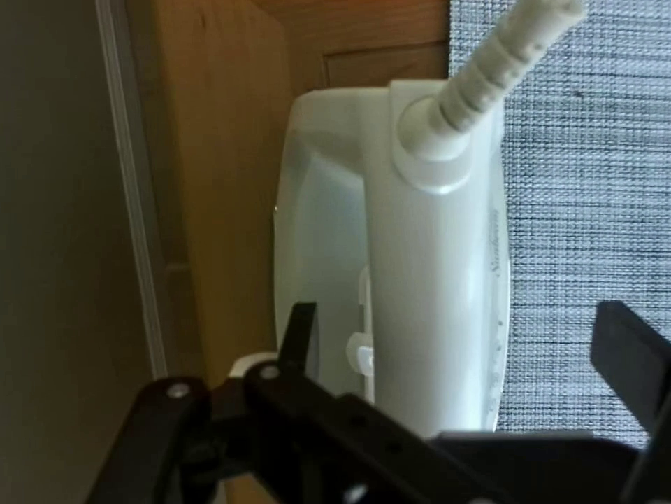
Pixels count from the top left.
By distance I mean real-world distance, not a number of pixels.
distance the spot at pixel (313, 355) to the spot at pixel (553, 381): 18 cm
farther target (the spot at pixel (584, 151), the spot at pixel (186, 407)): the spot at pixel (584, 151)
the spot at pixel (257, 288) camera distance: 26 cm
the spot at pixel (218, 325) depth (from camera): 26 cm
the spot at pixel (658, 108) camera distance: 26 cm
